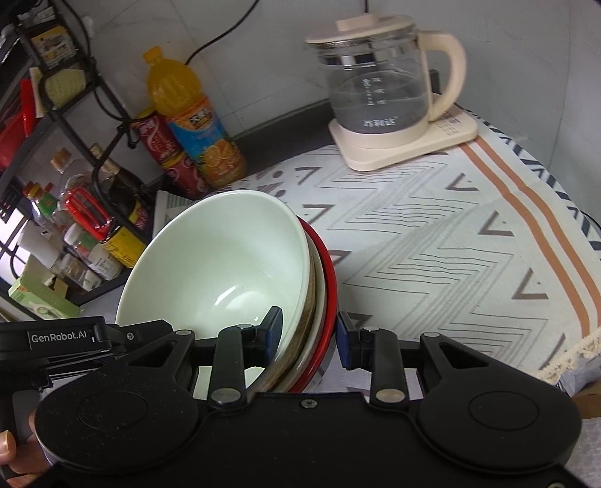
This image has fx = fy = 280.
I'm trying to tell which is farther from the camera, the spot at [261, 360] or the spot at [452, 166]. The spot at [452, 166]
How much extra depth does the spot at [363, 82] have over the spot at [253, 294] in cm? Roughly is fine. 9 centimeters
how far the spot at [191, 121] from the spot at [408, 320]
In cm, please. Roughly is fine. 40 centimeters
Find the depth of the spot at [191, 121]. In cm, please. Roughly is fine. 37 centimeters
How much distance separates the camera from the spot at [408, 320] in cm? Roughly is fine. 25 centimeters
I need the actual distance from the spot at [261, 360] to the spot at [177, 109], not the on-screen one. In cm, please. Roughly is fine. 40 centimeters
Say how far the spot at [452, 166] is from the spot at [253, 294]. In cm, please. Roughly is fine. 32 centimeters
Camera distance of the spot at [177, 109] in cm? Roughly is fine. 35 centimeters
